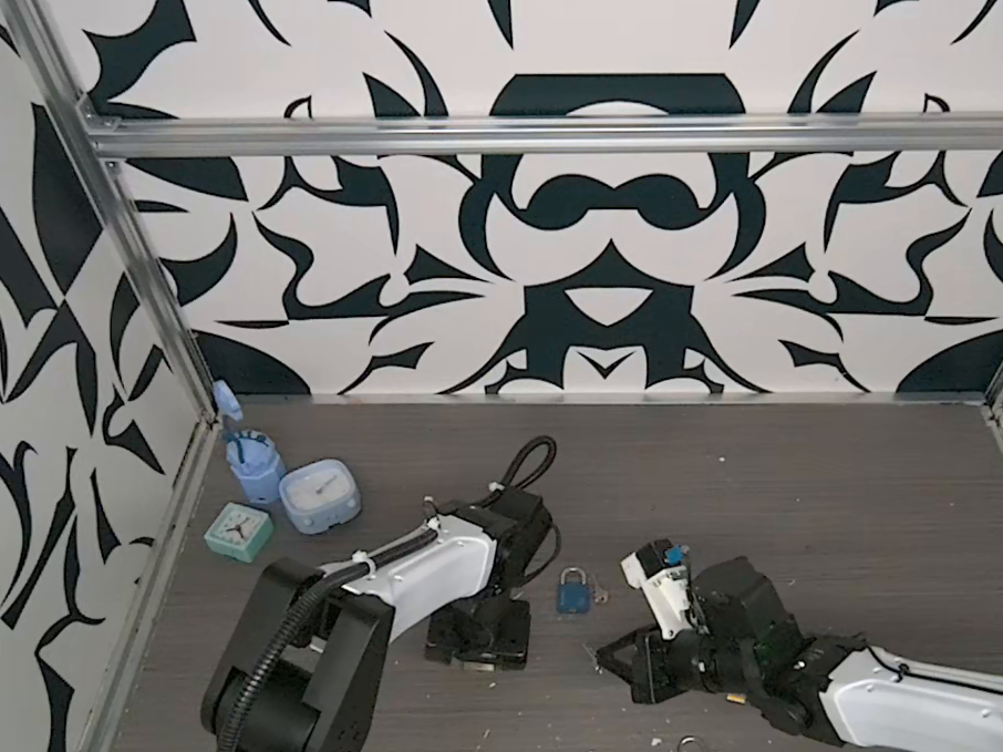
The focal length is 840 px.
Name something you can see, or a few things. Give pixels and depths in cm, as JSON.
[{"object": "aluminium frame corner post", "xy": [104, 168], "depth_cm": 97.0}, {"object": "green small clock", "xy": [236, 531], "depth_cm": 105.7}, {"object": "blue pen holder", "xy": [257, 465], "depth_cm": 106.1}]
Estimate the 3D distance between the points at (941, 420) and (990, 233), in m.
0.286
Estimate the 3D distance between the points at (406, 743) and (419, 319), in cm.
57.7
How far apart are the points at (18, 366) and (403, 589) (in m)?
0.561
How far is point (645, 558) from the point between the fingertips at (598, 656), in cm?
12.9
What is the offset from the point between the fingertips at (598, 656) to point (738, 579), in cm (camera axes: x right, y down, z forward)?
11.2, -9.7, -16.6
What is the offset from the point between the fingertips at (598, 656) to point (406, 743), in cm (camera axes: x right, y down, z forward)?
-20.6, 10.3, 4.2
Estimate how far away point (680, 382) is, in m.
1.267
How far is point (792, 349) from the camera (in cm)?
123.4
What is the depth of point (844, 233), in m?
1.082
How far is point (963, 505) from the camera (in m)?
1.131
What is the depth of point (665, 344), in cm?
122.5
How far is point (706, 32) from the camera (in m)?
0.890
